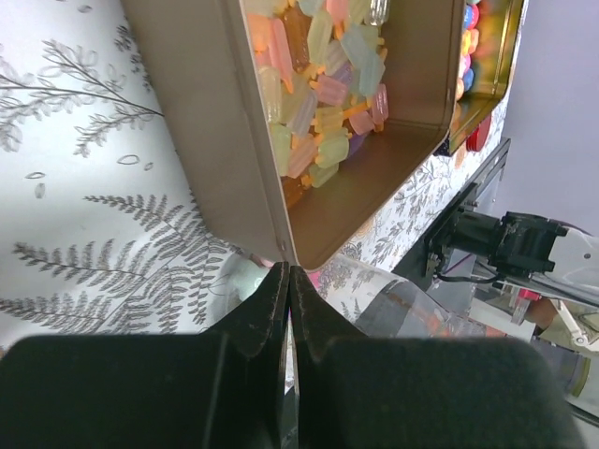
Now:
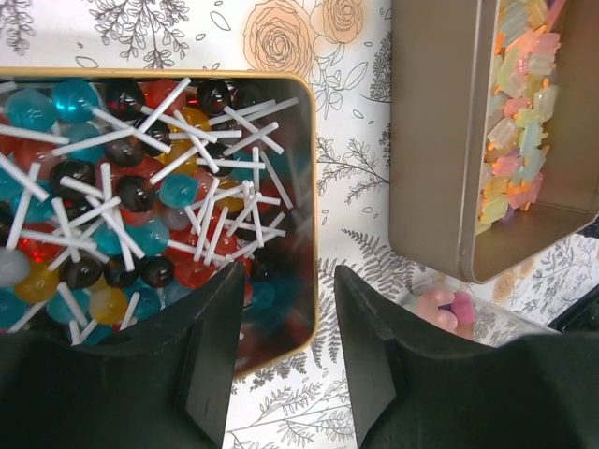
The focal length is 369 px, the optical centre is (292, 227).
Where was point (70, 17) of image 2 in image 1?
out of view
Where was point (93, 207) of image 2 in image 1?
out of view
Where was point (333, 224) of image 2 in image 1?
[63, 192]
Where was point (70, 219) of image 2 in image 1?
out of view
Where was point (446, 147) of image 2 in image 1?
[204, 43]
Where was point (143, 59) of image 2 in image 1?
out of view
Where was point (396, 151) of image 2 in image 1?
[150, 59]
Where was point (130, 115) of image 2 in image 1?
out of view
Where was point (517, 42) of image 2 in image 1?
out of view
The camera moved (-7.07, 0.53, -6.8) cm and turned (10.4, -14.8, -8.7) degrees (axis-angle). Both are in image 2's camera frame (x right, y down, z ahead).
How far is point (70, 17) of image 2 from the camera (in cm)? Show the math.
Same point in image 1: out of view, so can't triangulate
Depth by eye ~ 12.7 cm
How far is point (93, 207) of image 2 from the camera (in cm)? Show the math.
Same point in image 1: out of view, so can't triangulate
Depth by eye ~ 13.2 cm
